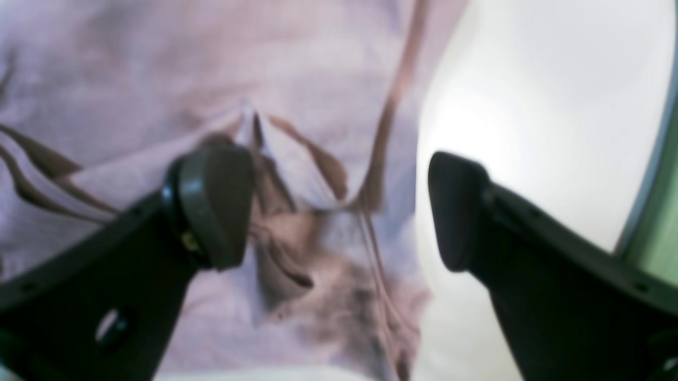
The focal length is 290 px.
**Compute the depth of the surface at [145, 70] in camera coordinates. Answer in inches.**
3.6

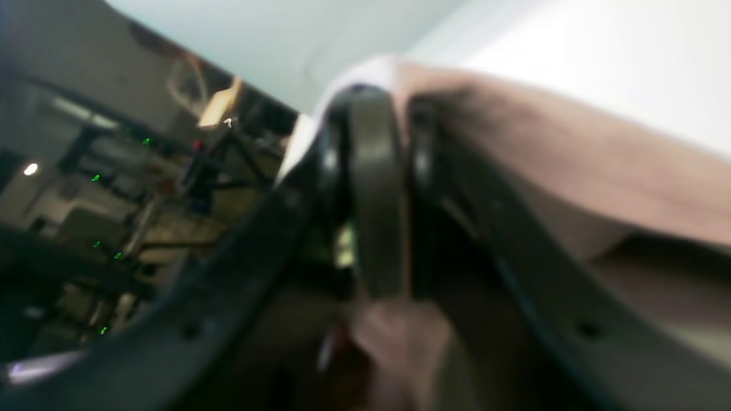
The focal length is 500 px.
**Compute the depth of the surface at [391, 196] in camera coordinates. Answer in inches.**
3.8

